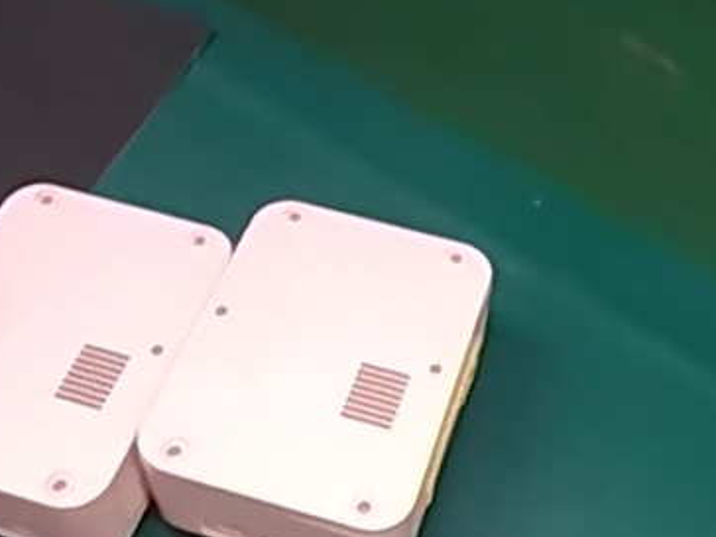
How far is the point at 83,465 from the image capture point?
0.397 meters

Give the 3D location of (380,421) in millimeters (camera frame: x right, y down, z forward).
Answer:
(8, 53, 397)

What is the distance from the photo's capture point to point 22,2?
1.930 ft

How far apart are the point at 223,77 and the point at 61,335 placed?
184mm

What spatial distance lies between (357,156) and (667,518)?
0.714 ft

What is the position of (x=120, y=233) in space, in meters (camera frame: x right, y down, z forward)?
(-0.092, -0.014, 0.452)

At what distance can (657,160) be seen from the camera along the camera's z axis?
53.3 cm

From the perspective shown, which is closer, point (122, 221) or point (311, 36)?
point (122, 221)

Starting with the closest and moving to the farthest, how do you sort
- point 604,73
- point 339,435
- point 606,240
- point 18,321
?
1. point 339,435
2. point 18,321
3. point 606,240
4. point 604,73

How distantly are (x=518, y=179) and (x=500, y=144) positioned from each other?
0.025 meters

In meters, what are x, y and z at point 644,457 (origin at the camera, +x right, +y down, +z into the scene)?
(0.111, 0.073, 0.438)

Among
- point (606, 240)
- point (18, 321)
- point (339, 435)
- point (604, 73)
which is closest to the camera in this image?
point (339, 435)

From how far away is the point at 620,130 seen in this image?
545 millimetres

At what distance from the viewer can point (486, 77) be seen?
1.843ft

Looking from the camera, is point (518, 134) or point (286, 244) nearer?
point (286, 244)

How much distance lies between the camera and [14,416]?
0.408 m

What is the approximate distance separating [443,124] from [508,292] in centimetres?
11.0

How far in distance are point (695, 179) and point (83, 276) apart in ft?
0.924

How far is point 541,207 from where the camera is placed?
0.508 meters

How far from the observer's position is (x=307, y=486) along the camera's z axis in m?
0.379

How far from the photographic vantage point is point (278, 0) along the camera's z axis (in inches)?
22.87

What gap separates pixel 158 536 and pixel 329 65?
249 mm

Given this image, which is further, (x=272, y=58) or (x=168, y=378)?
(x=272, y=58)
